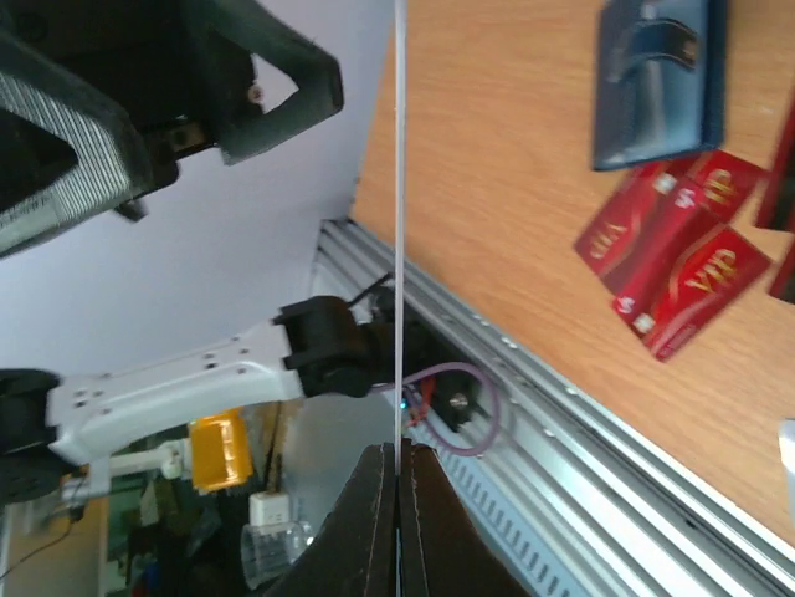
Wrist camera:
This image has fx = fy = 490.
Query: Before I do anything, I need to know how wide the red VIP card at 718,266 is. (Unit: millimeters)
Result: 38
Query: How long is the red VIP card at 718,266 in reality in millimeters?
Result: 83
